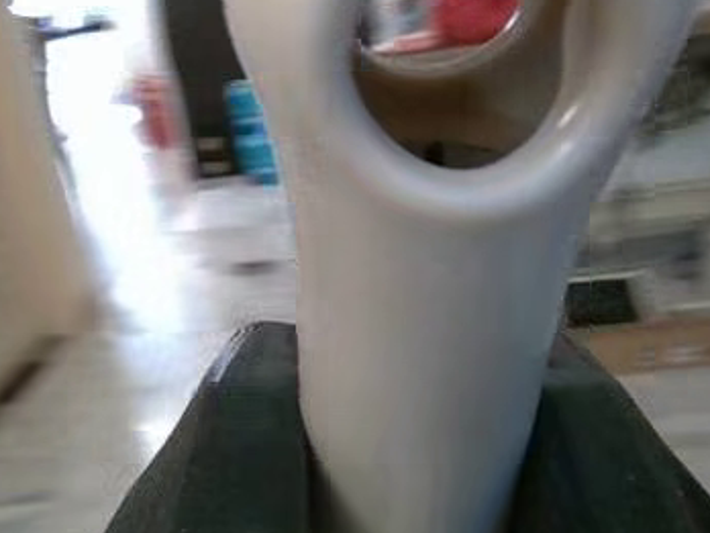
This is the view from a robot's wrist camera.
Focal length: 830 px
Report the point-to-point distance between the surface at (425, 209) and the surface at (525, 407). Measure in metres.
~0.021 meters

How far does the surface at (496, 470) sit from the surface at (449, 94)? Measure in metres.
~0.031 meters

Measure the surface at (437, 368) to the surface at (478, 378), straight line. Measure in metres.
~0.003 meters

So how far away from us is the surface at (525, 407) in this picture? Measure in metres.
~0.067 meters

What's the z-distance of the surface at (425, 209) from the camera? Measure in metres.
~0.057 meters

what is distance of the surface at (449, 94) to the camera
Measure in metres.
~0.065 meters

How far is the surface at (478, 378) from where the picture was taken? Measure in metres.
~0.063 meters

